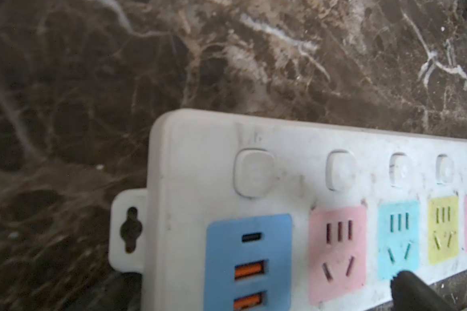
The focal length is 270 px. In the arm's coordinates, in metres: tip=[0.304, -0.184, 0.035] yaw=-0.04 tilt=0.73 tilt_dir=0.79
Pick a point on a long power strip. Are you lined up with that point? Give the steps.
Long power strip: at (284, 213)
Spot straight below the gripper: (255, 290)
Gap right in the picture: about 0.010 m
Gap up in the picture: about 0.023 m
Picture right, in the arm's axes = (cos(yaw), sin(yaw)) = (cos(-0.04), sin(-0.04)) = (0.999, -0.040)
Picture up, in the arm's axes = (-sin(yaw), cos(yaw)) = (0.040, 0.999)
Move = gap right * picture right + gap up * picture up = 0.010 * (0.999, -0.040) + 0.023 * (0.040, 0.999) = (0.011, 0.023) m
New position = tip + move = (0.304, -0.184) + (0.011, 0.023) = (0.315, -0.161) m
Distance to move = sqrt(0.011^2 + 0.023^2) = 0.025 m
Lined up (within 0.02 m)? 0.025 >= 0.02, so no
